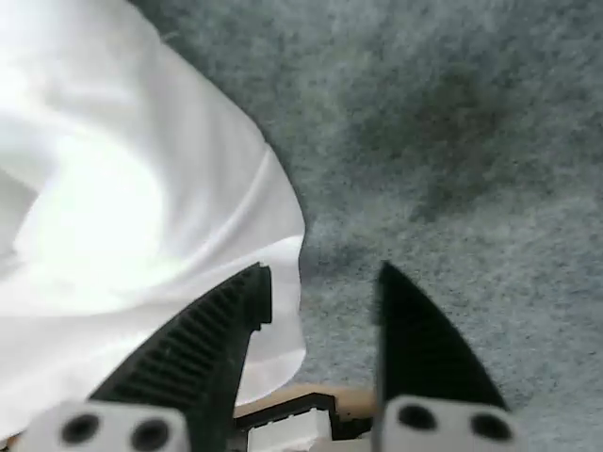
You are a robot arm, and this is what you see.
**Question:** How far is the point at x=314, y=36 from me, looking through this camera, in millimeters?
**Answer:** Looks like 100 millimeters.

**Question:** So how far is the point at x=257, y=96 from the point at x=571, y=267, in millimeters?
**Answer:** Around 128 millimeters.

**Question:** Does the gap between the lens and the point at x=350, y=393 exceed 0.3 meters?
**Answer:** nope

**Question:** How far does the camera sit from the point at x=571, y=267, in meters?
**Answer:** Roughly 0.155 meters from the viewpoint.

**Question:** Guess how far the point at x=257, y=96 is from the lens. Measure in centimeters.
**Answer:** The point at x=257, y=96 sits about 11.1 centimeters away.

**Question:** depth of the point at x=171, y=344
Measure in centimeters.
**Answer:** Estimated at 9.6 centimeters.

